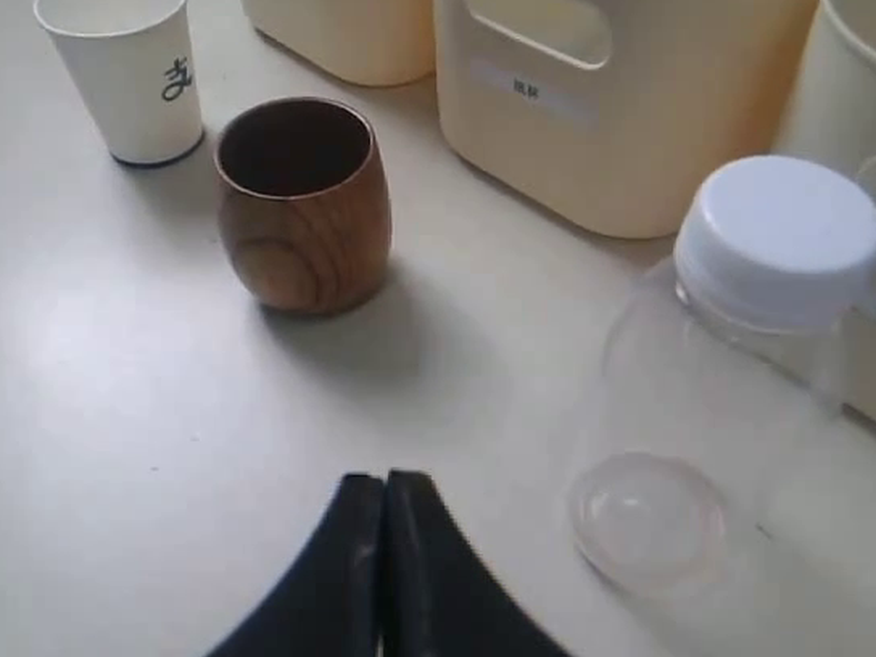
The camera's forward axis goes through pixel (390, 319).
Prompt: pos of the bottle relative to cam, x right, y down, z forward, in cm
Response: (7.9, 0.8, 18.9)

